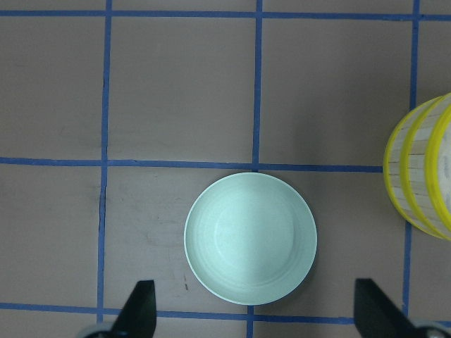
Prompt: Set the gripper width for the plate: how wide is it?
A) 16 inches
B) 8 inches
Response: B

